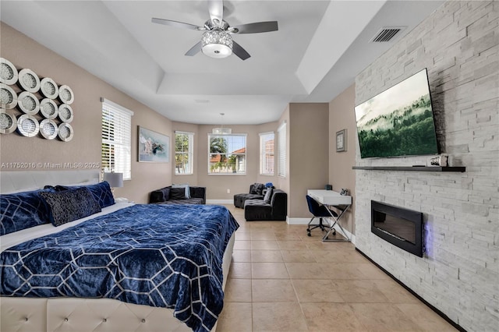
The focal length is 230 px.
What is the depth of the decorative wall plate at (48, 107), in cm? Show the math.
Edge pixels: (48, 98), (48, 118)
Real span ≈ 24.2 cm
Apparent span = 118 − 98 = 20 px
Depth = focal length × real span ÷ apparent span = 230 × 24.2 ÷ 20 = 278.3 cm
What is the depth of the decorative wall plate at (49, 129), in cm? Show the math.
Edge pixels: (48, 118), (48, 139)
Real span ≈ 25.0 cm
Apparent span = 139 − 118 = 21 px
Depth = focal length × real span ÷ apparent span = 230 × 25.0 ÷ 21 = 273.8 cm
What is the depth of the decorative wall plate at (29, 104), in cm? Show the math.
Edge pixels: (28, 91), (28, 114)
Real span ≈ 24.6 cm
Apparent span = 114 − 91 = 23 px
Depth = focal length × real span ÷ apparent span = 230 × 24.6 ÷ 23 = 246.0 cm
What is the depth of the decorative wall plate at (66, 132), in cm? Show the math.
Edge pixels: (65, 122), (65, 142)
Real span ≈ 25.2 cm
Apparent span = 142 − 122 = 20 px
Depth = focal length × real span ÷ apparent span = 230 × 25.2 ÷ 20 = 289.8 cm
